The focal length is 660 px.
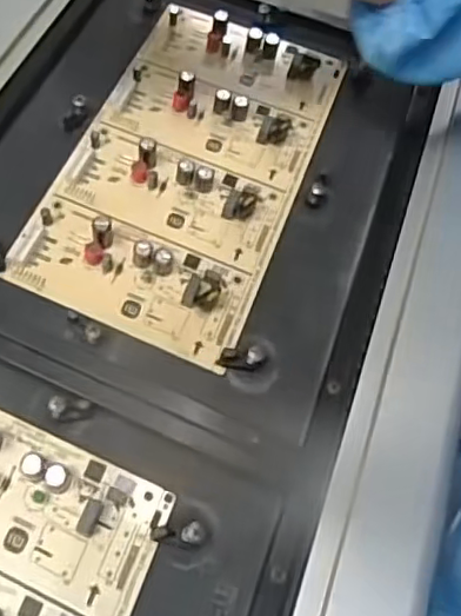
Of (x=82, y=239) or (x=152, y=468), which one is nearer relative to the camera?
(x=152, y=468)

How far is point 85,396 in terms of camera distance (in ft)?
1.004

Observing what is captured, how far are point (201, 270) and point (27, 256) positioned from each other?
0.300 ft

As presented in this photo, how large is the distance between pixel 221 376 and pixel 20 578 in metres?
0.121

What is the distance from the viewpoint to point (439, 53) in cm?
31.3

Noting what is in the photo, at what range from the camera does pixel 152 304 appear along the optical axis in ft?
1.105

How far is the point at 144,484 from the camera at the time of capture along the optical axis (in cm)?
30.4

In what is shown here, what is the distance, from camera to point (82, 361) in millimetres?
314

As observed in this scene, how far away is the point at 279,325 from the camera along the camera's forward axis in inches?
13.40

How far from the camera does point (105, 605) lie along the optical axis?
0.284 meters

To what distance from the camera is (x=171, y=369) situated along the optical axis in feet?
1.064

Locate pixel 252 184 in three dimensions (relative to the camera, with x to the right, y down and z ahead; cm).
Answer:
(1.2, -7.1, 37.3)

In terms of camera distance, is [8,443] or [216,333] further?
[216,333]

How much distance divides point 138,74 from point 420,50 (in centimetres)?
16.8

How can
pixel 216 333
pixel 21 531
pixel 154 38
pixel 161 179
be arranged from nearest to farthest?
pixel 21 531 < pixel 216 333 < pixel 161 179 < pixel 154 38

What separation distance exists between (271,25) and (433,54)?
145 millimetres

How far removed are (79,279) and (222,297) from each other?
75 mm

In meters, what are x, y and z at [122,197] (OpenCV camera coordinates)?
(-0.060, -0.062, 0.359)

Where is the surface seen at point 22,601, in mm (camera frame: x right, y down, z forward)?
(-85, 116, 280)

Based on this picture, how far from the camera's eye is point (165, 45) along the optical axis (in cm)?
40.9

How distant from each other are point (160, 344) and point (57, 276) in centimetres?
6.4

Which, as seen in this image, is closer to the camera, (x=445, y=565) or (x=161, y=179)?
(x=445, y=565)

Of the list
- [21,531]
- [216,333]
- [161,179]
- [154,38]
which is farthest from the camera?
[154,38]
